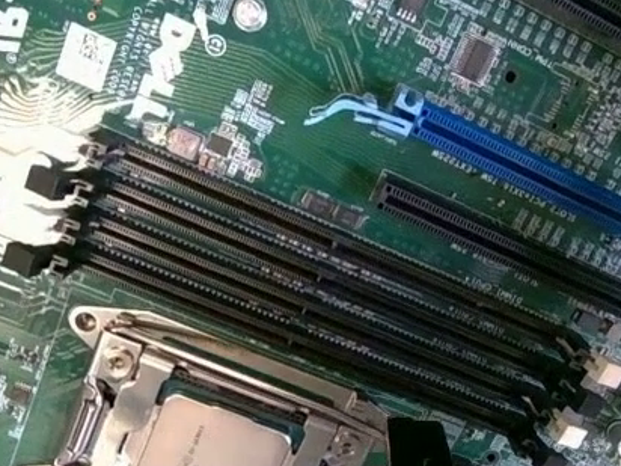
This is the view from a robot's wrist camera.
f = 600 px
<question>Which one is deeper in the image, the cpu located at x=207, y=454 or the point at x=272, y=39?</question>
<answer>The cpu located at x=207, y=454</answer>
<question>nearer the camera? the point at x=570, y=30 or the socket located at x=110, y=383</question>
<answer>The point at x=570, y=30</answer>
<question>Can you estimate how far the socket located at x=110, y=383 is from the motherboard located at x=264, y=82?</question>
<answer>3.7 inches</answer>
